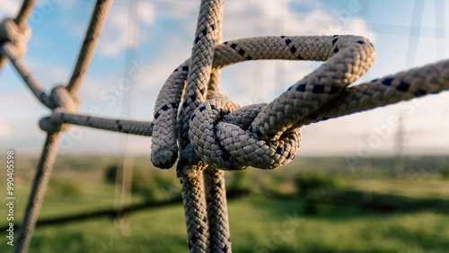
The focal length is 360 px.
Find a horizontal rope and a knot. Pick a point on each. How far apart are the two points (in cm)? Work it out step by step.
Horizontal rope: pixel (102, 123), depth ≈ 33.7 cm
Knot: pixel (237, 137), depth ≈ 20.0 cm
Difference across the image ≈ 12.1 cm
Depth difference = 33.7 − 20.0 = 13.7 cm
Straight-line distance = √(difference across the image² + depth difference²) = √(12.1² + 13.7²) = 18.3 cm
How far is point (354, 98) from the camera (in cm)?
18.3
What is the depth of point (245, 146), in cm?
19.7
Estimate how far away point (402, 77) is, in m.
0.174
